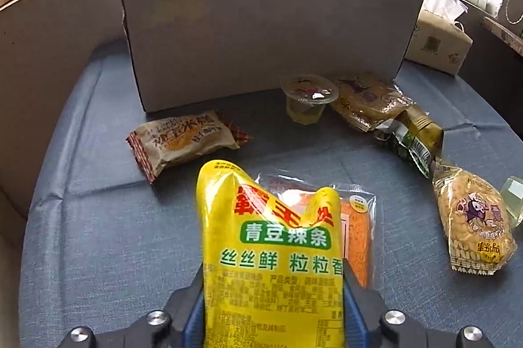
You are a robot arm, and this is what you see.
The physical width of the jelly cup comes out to 43 mm.
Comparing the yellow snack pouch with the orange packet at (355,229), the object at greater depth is the orange packet.
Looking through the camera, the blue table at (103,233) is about 144 mm away.
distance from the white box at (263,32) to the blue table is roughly 190 mm
